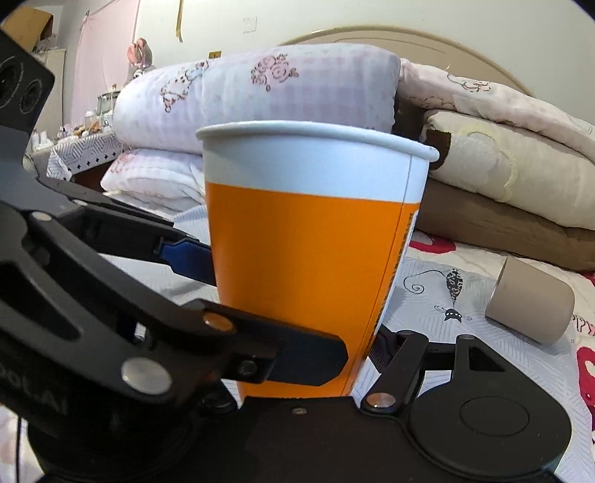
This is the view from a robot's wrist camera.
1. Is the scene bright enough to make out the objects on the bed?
Yes, the room is well lit and the things on the bed are easy to see.
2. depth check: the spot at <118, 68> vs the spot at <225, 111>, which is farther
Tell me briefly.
The spot at <118, 68> sits farther back.
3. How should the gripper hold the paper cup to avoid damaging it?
Gently, without squeezing hard
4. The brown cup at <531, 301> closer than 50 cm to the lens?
Yes.
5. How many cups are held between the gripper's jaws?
There is one cup between the jaws.
